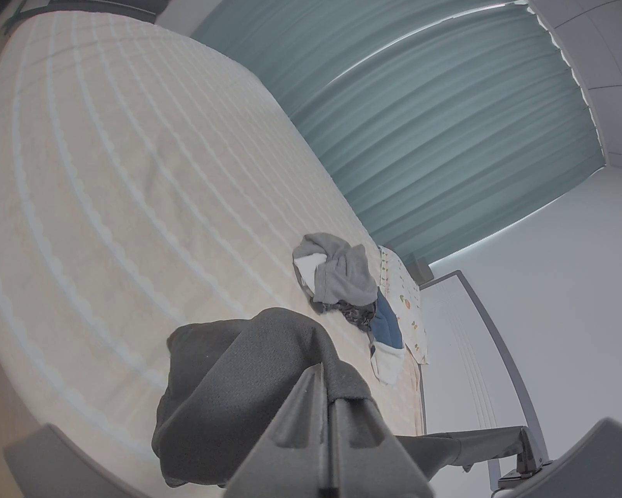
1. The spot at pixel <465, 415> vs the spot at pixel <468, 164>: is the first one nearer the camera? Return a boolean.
true
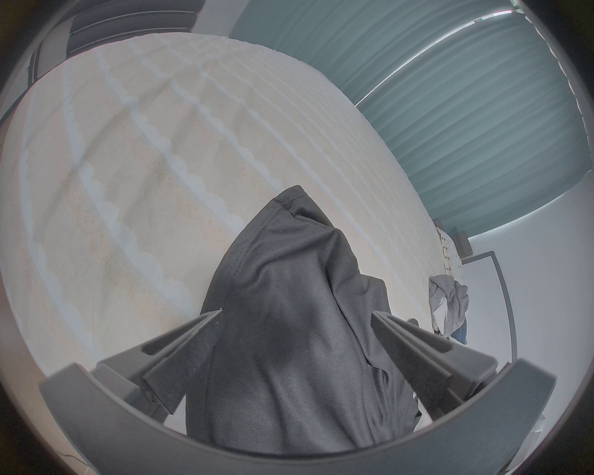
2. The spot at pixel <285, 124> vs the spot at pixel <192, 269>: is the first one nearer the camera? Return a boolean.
false
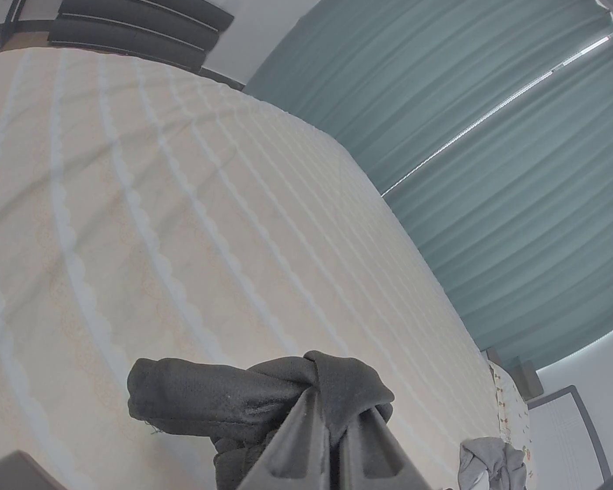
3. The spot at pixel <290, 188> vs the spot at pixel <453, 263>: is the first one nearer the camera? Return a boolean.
true
